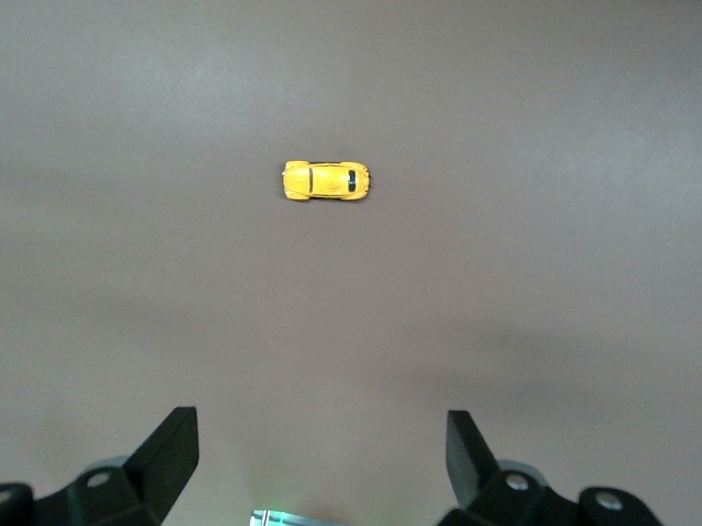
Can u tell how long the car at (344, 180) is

0.107 metres

